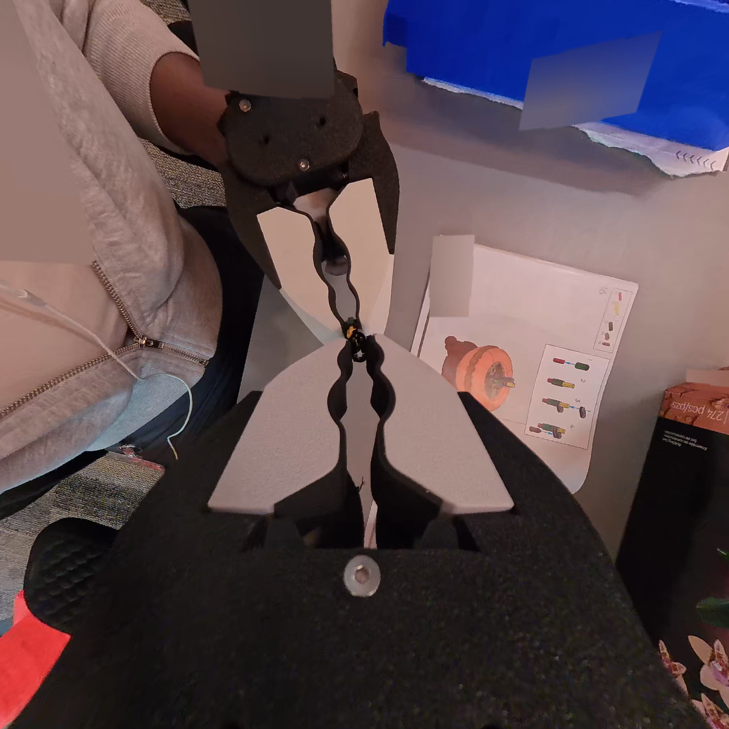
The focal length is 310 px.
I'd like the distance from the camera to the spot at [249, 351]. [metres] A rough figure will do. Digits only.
0.28
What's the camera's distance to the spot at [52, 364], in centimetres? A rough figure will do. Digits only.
20
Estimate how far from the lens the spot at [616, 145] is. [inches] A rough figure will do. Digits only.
10
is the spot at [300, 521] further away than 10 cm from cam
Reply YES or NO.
NO
